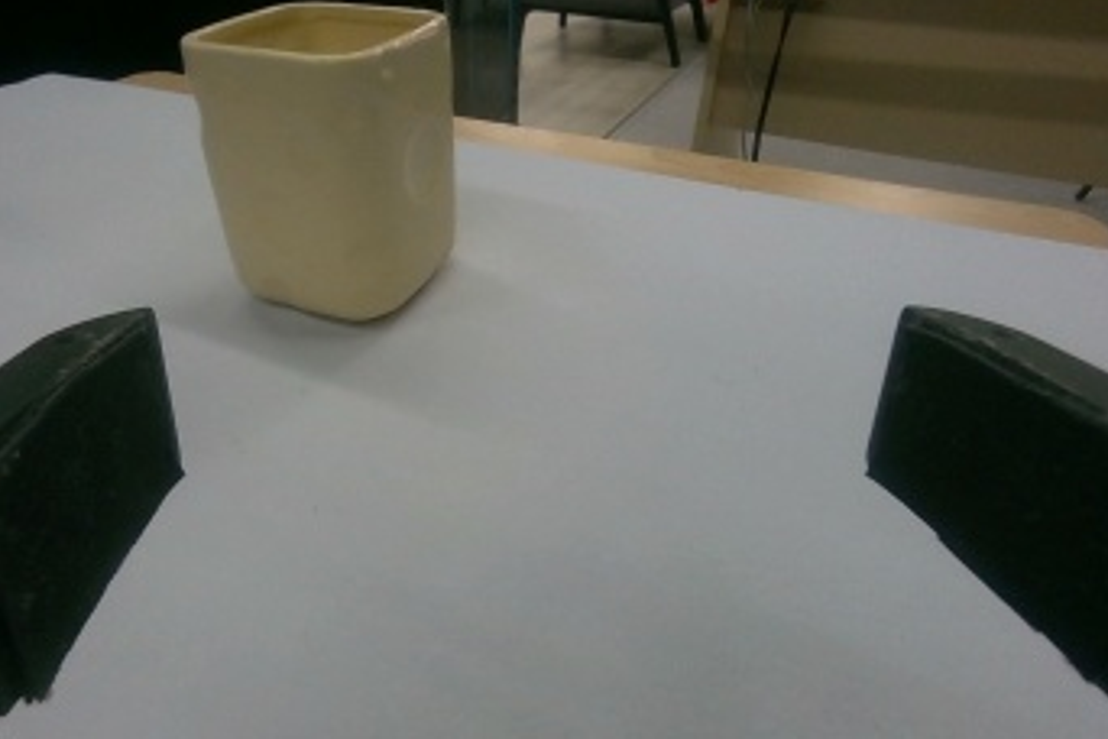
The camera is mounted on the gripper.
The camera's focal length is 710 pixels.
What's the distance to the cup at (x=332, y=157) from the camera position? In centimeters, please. Approximately 25.2 centimeters.
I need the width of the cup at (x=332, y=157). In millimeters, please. Something like 98 millimeters.
